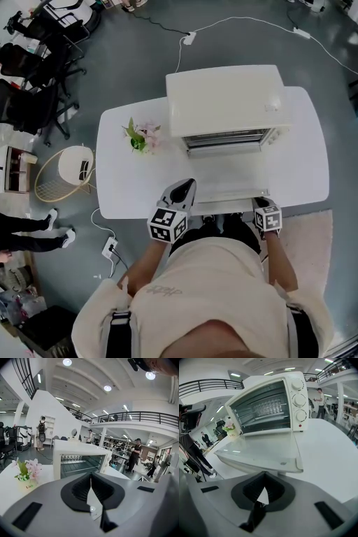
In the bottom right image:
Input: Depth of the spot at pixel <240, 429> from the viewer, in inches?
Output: 12.9
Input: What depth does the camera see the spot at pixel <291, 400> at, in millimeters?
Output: 156
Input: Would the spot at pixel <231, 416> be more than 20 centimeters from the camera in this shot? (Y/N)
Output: Y.
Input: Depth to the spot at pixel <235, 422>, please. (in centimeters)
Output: 28.9
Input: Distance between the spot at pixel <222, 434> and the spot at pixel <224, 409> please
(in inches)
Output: 170.1
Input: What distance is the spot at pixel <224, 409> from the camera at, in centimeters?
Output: 330.1
